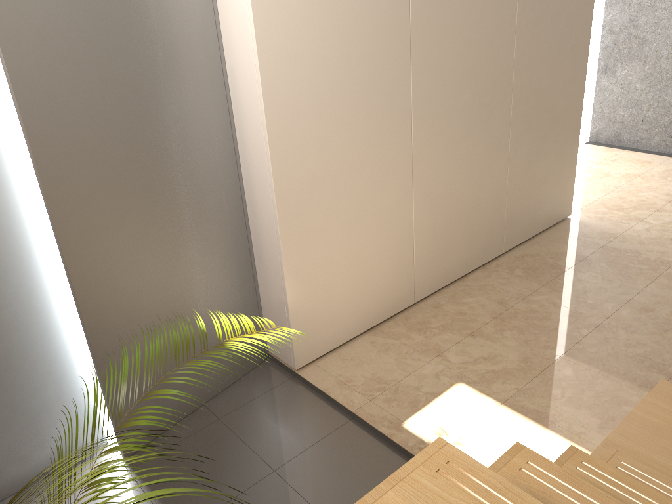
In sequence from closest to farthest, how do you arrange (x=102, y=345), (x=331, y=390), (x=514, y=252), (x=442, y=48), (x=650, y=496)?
1. (x=650, y=496)
2. (x=102, y=345)
3. (x=331, y=390)
4. (x=442, y=48)
5. (x=514, y=252)

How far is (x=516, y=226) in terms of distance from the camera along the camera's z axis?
357 centimetres

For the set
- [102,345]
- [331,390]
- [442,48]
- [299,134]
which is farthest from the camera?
[442,48]

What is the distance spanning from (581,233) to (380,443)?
7.35 ft

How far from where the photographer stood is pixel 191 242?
229 cm

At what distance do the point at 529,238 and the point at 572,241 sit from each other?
26 centimetres

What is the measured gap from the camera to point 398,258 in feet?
9.52

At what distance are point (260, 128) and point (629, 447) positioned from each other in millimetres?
1677

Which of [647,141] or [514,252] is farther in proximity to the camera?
[647,141]

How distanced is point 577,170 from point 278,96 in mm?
3517

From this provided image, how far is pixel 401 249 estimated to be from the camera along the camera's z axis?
2899 millimetres

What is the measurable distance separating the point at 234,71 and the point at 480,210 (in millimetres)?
1660

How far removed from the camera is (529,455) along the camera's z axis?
1172 mm

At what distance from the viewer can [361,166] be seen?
101 inches

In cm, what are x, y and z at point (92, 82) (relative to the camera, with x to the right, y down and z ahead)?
(-77, -54, 184)

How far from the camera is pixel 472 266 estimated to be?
337 centimetres

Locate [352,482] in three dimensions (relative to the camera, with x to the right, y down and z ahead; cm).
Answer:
(6, 83, 209)

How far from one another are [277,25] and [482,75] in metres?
1.28

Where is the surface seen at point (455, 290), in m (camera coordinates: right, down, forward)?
(0.66, 0.21, 3.22)

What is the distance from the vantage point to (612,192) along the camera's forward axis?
4.36m

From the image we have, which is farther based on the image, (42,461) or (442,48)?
(442,48)

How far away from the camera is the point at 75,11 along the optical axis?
5.75ft

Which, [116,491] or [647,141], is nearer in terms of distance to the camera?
[116,491]
